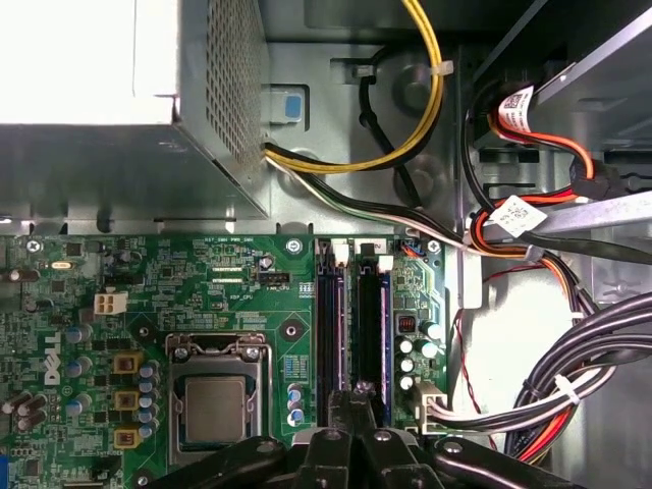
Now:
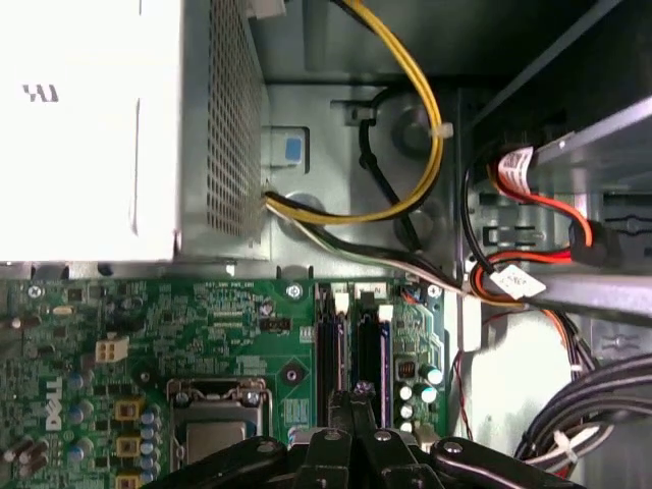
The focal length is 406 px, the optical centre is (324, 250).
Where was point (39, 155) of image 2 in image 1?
[35, 16]
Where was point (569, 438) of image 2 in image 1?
[571, 381]
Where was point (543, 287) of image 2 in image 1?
[544, 217]
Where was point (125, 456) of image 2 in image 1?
[124, 410]
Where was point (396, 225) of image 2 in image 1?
[397, 184]
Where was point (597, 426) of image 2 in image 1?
[599, 368]
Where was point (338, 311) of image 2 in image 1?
[338, 262]
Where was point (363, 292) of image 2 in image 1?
[363, 245]
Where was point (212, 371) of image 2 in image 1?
[211, 326]
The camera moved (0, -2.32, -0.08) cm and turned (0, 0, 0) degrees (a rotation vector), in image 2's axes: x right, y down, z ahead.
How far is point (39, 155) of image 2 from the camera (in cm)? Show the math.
Match in image 1: (35, 16)
Lens distortion: small
With the camera's turn undone = (35, 16) rotated by (0, 0, 0) degrees = (35, 16)
Shift in y = 16 - 155 = -139 px
Pixels from centre = 16 - 250 = -234 px
Depth = (focal length × move down - pixels from centre × move ahead) / shift = (406 × (-2.32) - (-234) × (-0.08)) / (-139) = (-941.92 - 18.72) / (-139) = -960.64 / (-139) = 6.9 cm
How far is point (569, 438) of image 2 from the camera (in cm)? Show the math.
Match in image 1: (571, 381)
Lens distortion: small
With the camera's turn undone = (571, 381) rotated by (0, 0, 0) degrees = (571, 381)
Shift in y = 381 - 438 = -57 px
Pixels from centre = 381 - 250 = 131 px
Depth = (focal length × move down - pixels from centre × move ahead) / shift = (406 × (-2.32) - 131 × (-0.08)) / (-57) = (-941.92 - (-10.48)) / (-57) = -931.44 / (-57) = 16.3 cm
